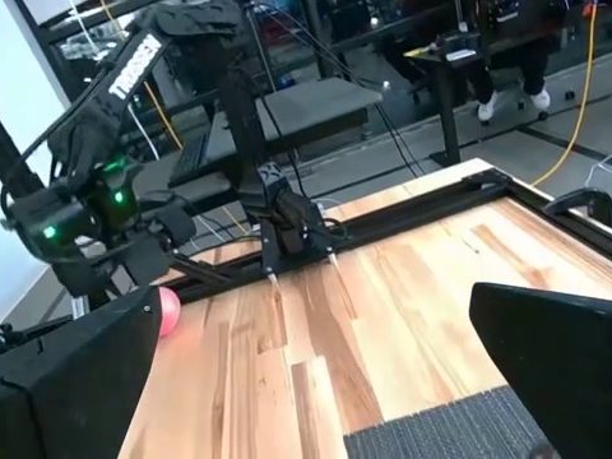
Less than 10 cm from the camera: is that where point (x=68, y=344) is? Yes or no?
Yes
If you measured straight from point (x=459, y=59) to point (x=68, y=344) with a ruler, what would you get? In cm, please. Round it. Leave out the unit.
235
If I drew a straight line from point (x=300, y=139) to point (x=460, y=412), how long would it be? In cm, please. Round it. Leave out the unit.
74
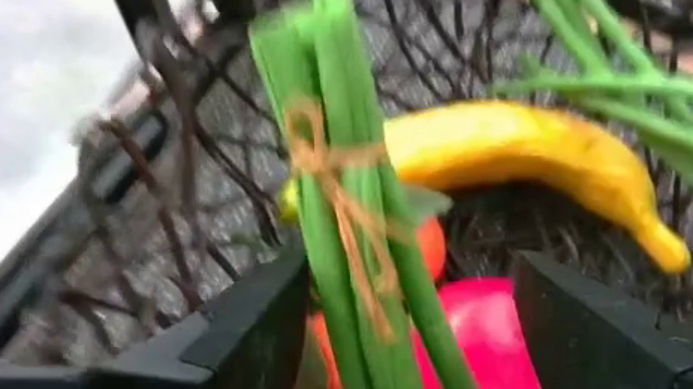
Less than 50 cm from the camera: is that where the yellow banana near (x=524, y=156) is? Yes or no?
Yes
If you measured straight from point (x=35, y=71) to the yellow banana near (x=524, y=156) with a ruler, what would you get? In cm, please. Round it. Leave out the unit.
141
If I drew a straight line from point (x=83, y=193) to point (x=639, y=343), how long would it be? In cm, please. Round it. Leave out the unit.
23
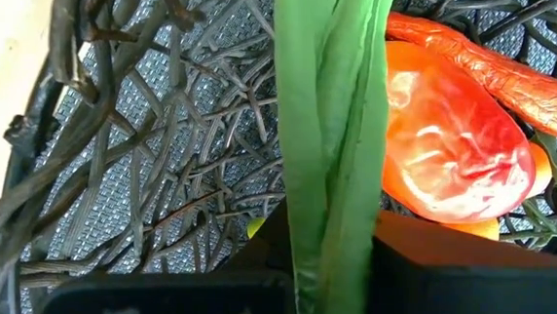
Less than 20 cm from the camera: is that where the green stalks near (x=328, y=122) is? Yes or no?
Yes
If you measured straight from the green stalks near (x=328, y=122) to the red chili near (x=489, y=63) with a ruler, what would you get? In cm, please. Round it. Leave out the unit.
12
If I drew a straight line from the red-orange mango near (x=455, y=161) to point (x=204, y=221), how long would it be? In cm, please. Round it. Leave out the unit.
14
